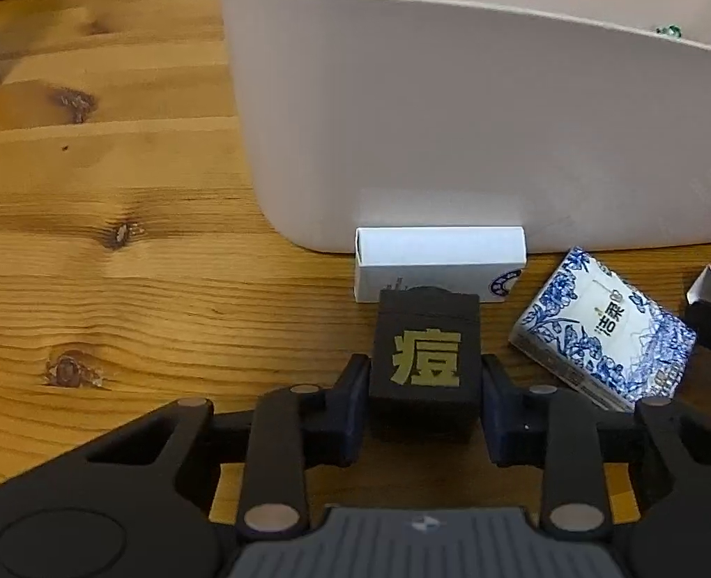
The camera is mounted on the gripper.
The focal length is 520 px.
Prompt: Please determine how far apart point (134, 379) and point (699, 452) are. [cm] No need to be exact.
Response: Roughly 17 centimeters

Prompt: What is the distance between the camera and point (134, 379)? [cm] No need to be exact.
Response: Roughly 17 centimeters

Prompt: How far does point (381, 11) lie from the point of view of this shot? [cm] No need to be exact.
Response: Roughly 10 centimeters

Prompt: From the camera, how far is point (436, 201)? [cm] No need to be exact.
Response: Roughly 16 centimeters

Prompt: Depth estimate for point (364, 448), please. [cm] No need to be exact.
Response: Roughly 17 centimeters

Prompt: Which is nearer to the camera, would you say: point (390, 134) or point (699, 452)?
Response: Point (699, 452)

